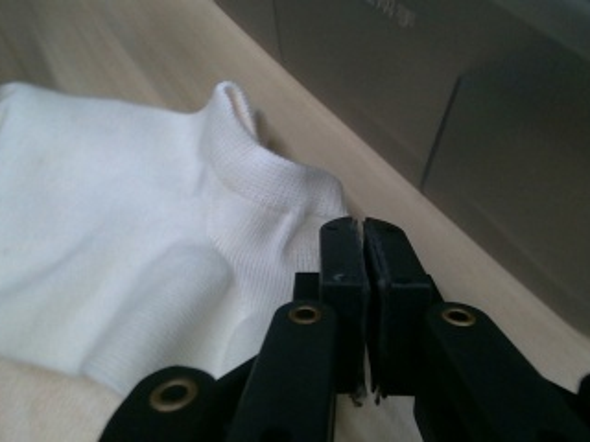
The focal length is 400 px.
Question: Does the surface at (150, 249) sit beyond the 5.5 centimetres mark from the camera?
Answer: yes

Question: How far back from the lens is the sock near (94, 240)? Measure in cm. Number only.
Answer: 9.8

Question: Which object has the greater depth, the surface at (432, 253) or the surface at (242, 352)?
Answer: surface at (432, 253)

Question: What distance separates the surface at (131, 232) from the camera? Measure in cm. Number only.
Answer: 9.8

